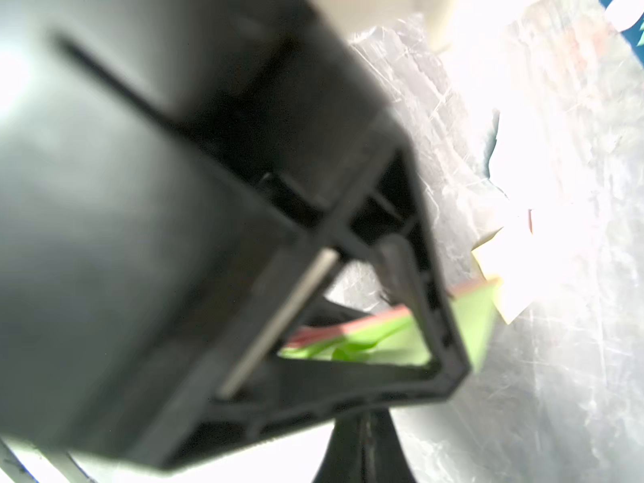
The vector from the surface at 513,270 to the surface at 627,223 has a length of one hundred eighty-seven millimetres.
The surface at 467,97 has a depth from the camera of two hundred seventy-five millimetres.
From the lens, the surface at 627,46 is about three hundred twenty-one millimetres away.
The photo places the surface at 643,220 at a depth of two hundred ninety-four millimetres.
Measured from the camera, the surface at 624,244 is two hundred eighty-five millimetres away.
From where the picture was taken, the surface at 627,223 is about two hundred eighty-nine millimetres away.
